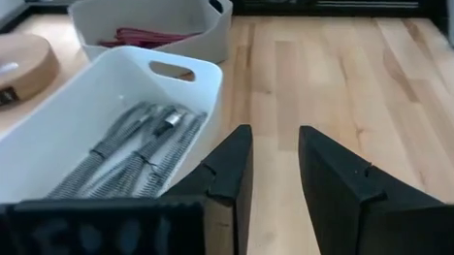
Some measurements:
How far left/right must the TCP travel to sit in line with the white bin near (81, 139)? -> left: 0.181 meters
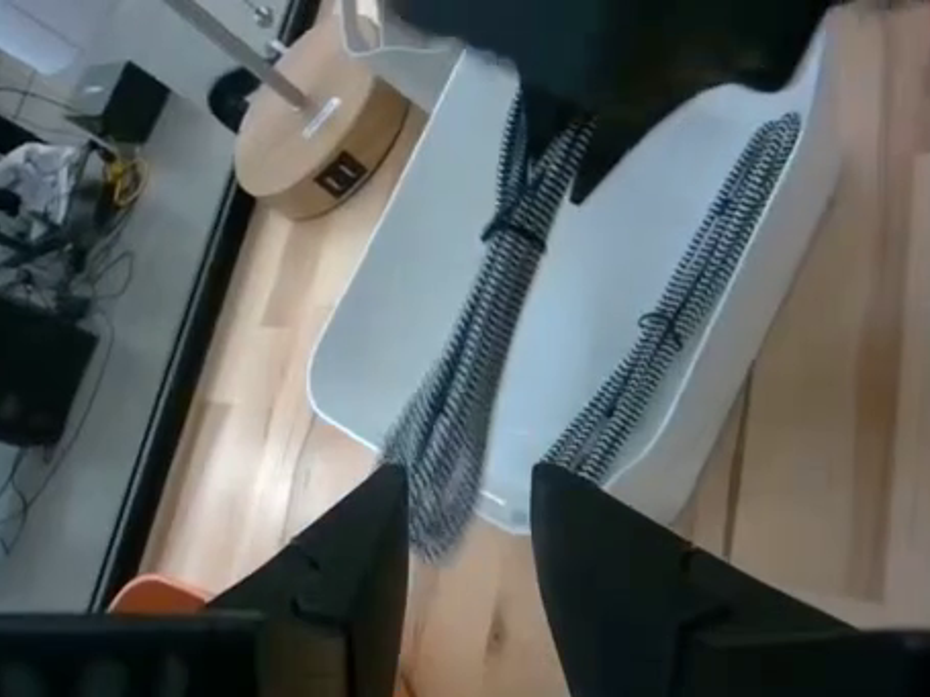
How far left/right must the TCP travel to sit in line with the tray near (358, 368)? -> left: 0.031 meters
